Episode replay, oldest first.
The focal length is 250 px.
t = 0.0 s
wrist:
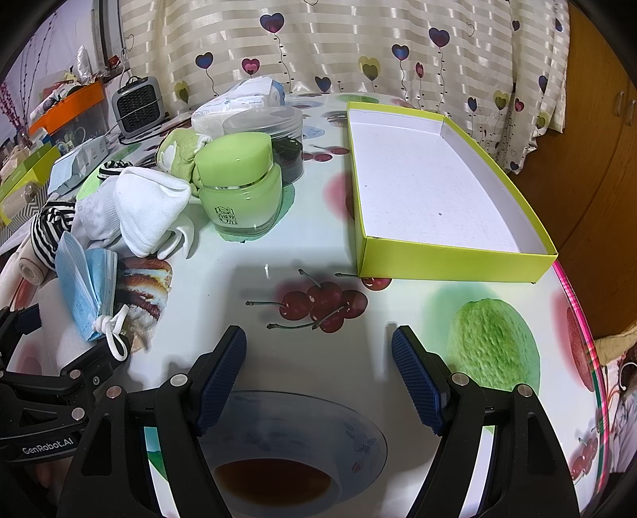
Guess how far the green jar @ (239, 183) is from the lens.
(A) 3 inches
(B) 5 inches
B
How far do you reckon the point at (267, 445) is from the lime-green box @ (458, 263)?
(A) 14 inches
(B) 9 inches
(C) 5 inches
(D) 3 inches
C
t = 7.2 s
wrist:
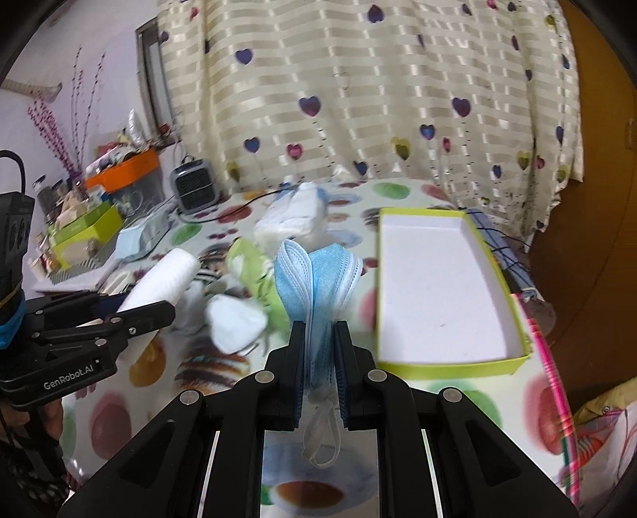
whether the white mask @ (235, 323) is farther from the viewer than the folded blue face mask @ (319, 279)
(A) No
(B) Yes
B
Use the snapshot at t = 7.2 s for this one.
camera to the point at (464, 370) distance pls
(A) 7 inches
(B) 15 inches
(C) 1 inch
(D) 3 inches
A
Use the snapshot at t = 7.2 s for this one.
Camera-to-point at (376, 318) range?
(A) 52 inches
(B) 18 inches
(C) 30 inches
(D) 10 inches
D
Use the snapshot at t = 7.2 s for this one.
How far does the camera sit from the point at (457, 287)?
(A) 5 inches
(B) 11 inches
B
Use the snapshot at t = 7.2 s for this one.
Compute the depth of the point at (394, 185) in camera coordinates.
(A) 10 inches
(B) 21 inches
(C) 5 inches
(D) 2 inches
B
